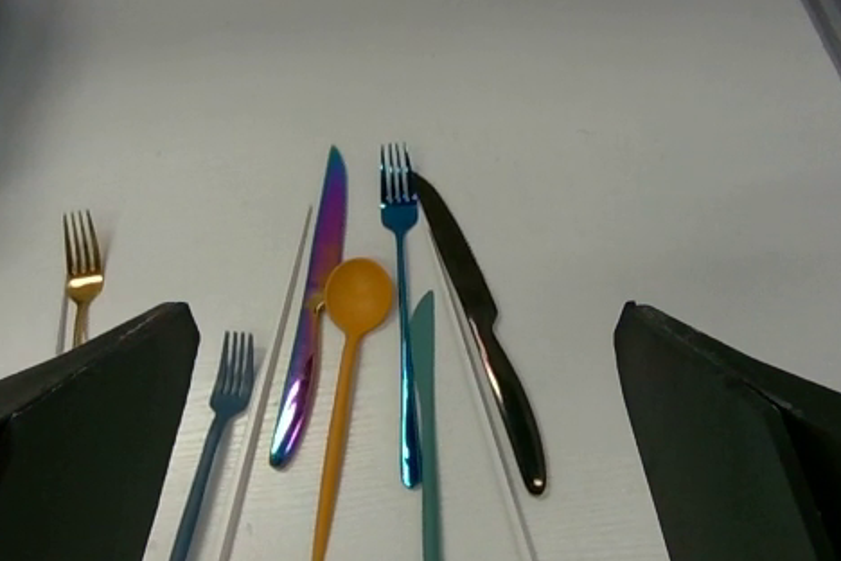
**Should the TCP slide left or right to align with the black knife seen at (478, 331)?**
Right, as far as I can tell.

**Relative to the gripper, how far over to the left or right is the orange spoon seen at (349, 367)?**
Maybe 29 mm to the left.

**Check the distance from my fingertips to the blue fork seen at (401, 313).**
Around 273 mm to the blue fork seen at (401, 313).

